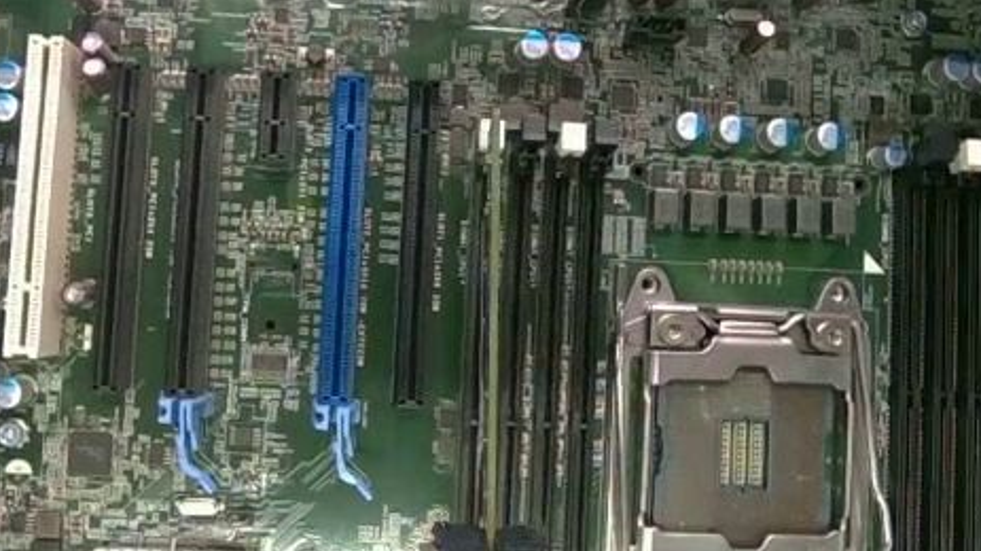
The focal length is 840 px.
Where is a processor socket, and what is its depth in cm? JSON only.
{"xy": [742, 477], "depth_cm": 23.5}
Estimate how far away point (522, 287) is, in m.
0.24
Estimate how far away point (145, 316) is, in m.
0.23
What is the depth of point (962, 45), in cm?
25.0
